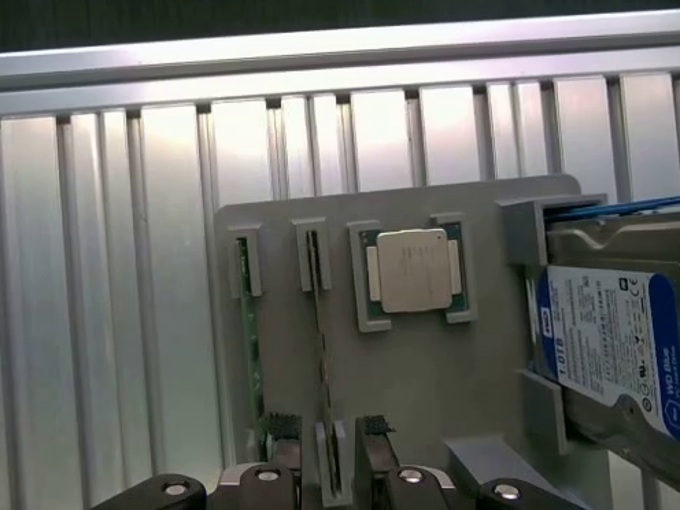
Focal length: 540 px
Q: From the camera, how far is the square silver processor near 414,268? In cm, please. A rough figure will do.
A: 29cm
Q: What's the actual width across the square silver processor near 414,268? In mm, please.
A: 37mm
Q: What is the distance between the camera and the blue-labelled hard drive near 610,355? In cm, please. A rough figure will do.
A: 22cm
